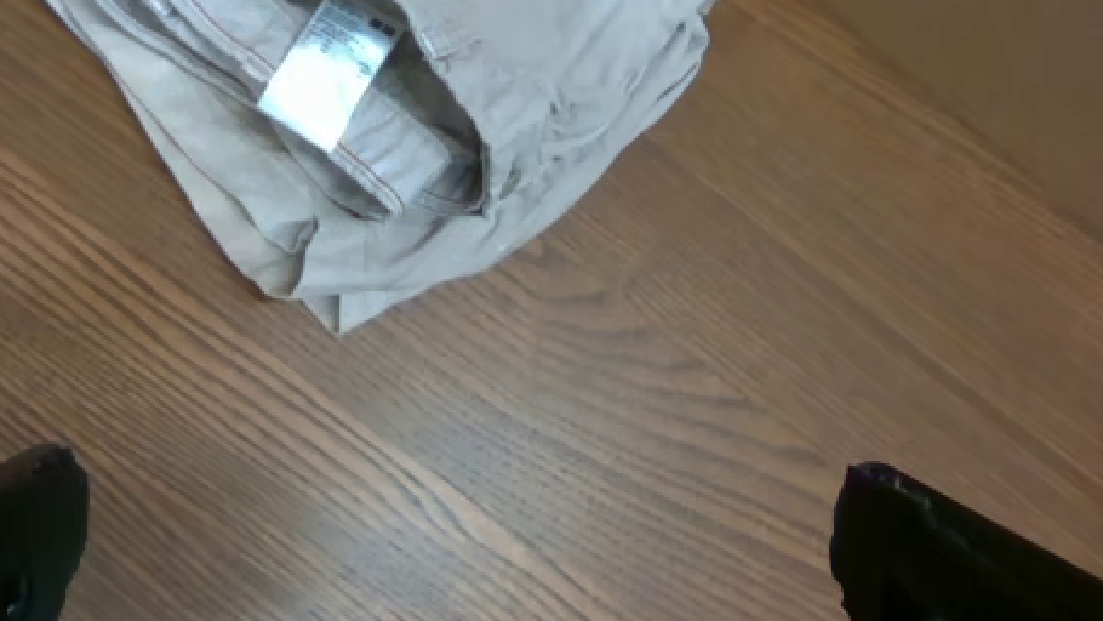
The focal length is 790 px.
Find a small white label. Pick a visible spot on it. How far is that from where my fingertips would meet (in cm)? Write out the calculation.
Where the fingertips would meet: pixel (458, 492), depth ≈ 9.5 cm
Small white label: pixel (321, 81), depth ≈ 33.4 cm
Forward = object depth - fingertip depth = 33.4 - 9.5 = 23.9 cm
Right of the fingertips ≈ -6.0 cm
Down from the fingertips ≈ -9.0 cm
Total distance = √(forward² + right² + down²) = √(23.9² + (-6.0)² + (-9.0)²) = 26.2 cm
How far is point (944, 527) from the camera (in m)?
0.075
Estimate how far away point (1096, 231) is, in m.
0.521
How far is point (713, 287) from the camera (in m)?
0.420
